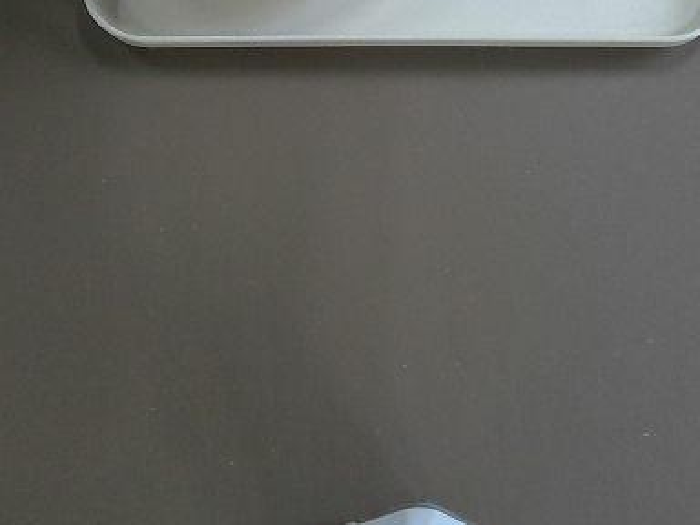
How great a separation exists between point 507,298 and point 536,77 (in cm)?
10.7

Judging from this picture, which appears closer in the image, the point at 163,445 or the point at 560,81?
the point at 163,445

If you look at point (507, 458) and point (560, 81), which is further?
point (560, 81)

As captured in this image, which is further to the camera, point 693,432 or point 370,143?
point 370,143

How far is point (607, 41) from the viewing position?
386 millimetres

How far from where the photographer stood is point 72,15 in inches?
16.00

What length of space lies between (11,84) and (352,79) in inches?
6.33

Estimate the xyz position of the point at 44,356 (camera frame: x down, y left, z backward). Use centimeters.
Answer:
(4.0, 13.0, -36.8)

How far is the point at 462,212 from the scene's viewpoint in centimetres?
37.8

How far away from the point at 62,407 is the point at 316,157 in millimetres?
153

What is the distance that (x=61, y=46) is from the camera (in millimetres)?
403

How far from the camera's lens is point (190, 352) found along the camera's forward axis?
367 millimetres

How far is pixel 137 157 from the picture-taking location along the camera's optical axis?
38.8 centimetres

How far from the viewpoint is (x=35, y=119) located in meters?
0.39

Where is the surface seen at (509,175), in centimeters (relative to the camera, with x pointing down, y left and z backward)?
(-3.9, -7.2, -38.1)

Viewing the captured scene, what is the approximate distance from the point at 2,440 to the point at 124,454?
0.05 m

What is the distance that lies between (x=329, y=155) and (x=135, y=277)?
102mm

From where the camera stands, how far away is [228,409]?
36.1cm

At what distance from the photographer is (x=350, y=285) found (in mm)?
372

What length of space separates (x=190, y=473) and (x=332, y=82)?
0.18m

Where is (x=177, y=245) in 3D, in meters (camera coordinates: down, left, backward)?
(-0.008, 0.076, -0.378)
